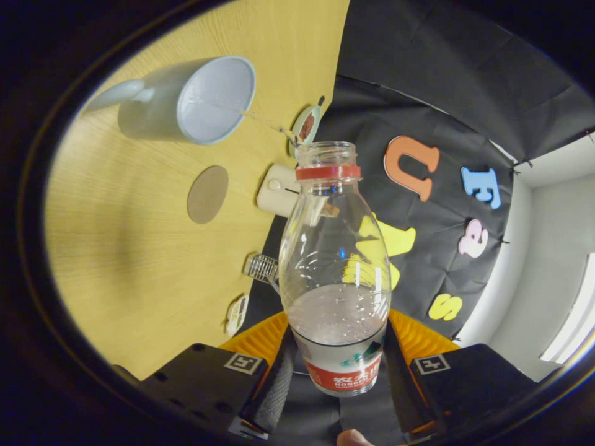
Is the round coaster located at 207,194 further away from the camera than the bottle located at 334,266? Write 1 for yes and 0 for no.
1

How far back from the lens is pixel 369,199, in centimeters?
83.2 cm

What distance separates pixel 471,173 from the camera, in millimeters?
829 mm

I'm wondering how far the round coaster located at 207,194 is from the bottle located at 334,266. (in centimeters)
29.7 cm

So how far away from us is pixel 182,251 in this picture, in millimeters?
298 mm

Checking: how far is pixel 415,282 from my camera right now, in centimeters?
86.3 cm

